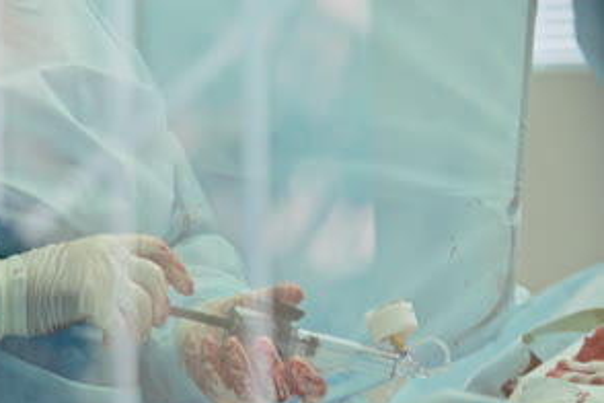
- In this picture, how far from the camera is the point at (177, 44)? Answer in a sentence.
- The depth of the point at (177, 44) is 140.7 centimeters.
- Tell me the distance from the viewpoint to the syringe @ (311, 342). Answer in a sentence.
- Along the camera's viewing axis, the syringe @ (311, 342) is 142.2 centimeters out.
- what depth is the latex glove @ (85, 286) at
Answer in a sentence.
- The estimated depth of the latex glove @ (85, 286) from the camera is 136.4 centimeters.
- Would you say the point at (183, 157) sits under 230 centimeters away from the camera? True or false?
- true
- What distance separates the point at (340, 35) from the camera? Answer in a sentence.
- The z-distance from the camera to the point at (340, 35) is 143.7 centimeters.
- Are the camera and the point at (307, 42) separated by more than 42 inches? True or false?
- true
